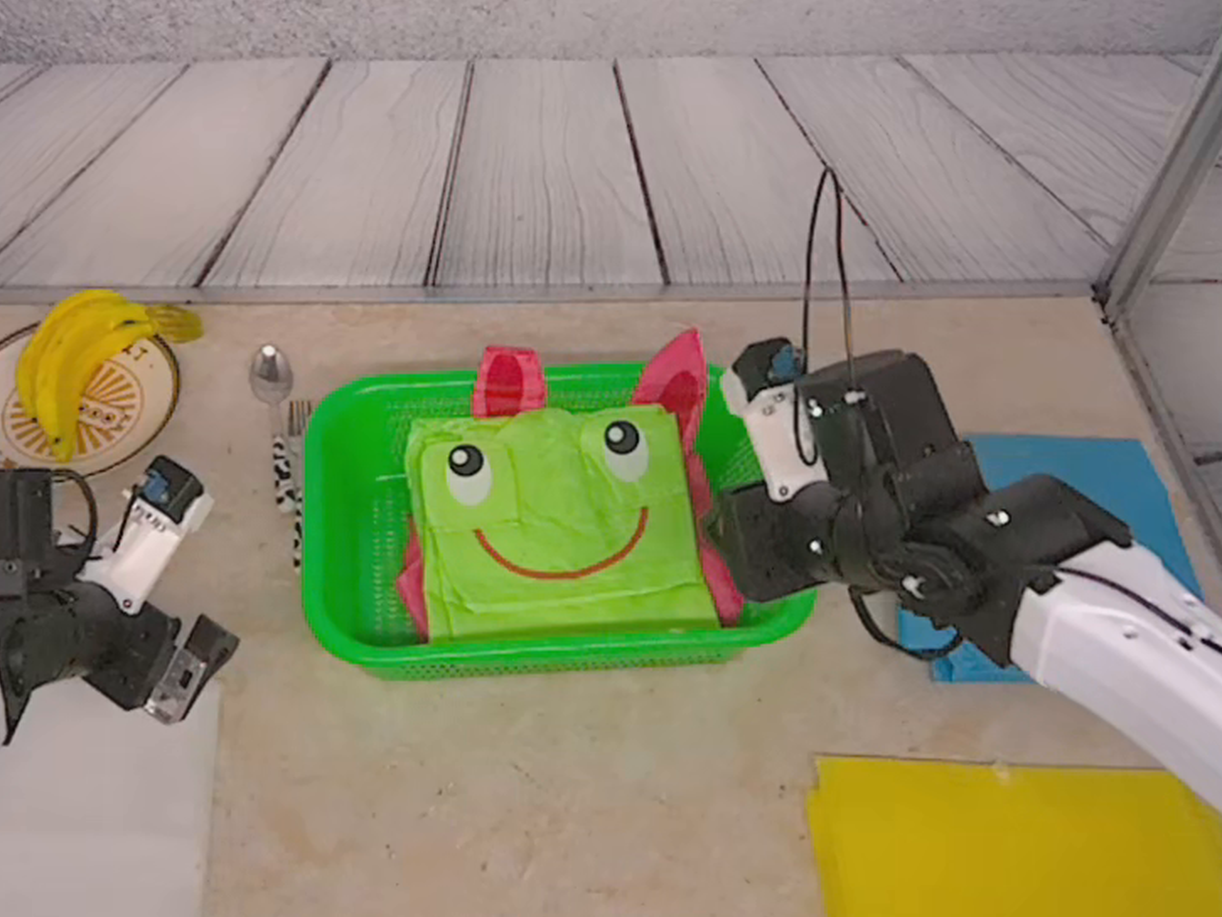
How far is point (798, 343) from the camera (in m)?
0.751
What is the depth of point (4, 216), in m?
1.205
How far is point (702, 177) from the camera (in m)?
1.177
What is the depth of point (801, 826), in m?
0.896
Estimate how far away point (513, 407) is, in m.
1.046
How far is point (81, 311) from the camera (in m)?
1.143
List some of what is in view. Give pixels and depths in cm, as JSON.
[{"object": "yellow banana bunch", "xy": [80, 331], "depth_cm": 112.3}, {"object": "cow pattern handle spoon", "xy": [273, 375], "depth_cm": 115.9}]
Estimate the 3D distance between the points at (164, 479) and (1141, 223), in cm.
94.3
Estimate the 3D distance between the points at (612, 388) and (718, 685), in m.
0.251
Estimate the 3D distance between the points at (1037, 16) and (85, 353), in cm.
86.1
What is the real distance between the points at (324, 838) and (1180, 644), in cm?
57.7
